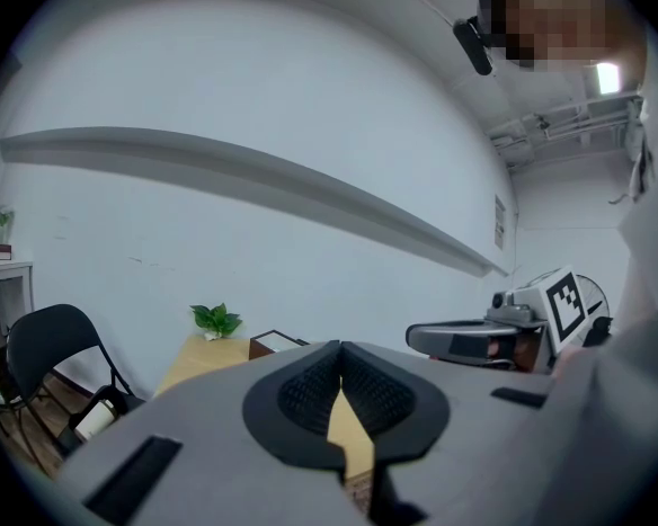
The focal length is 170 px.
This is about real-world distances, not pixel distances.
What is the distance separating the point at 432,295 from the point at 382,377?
1358 mm

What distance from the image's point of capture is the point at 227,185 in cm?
65.0

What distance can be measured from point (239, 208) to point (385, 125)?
86.9 centimetres

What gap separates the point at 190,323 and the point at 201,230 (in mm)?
411

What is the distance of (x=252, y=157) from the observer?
1.913 ft

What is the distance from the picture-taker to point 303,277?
804 millimetres

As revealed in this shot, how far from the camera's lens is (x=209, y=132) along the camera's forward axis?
460mm

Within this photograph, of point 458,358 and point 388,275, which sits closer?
point 458,358

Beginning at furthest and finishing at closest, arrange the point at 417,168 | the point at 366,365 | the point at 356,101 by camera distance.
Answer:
the point at 417,168, the point at 356,101, the point at 366,365

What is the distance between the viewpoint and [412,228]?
1039 mm

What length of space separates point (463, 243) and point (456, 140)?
91.6 cm

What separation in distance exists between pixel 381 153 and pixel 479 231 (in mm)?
1156

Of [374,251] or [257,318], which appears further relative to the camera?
[374,251]

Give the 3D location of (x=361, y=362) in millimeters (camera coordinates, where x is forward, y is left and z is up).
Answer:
(83, -17, -54)

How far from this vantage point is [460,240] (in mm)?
1014

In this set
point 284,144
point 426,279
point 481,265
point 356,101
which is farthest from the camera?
point 481,265

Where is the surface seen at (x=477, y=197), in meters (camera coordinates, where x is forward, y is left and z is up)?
(1.138, -1.307, 0.577)

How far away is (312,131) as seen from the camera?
0.602 m

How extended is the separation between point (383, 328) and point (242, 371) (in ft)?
3.515

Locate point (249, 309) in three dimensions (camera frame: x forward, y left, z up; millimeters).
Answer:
(719, 356, -208)

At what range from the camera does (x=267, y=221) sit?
727 mm

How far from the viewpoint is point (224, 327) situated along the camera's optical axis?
0.651m

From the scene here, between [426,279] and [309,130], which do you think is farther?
[426,279]
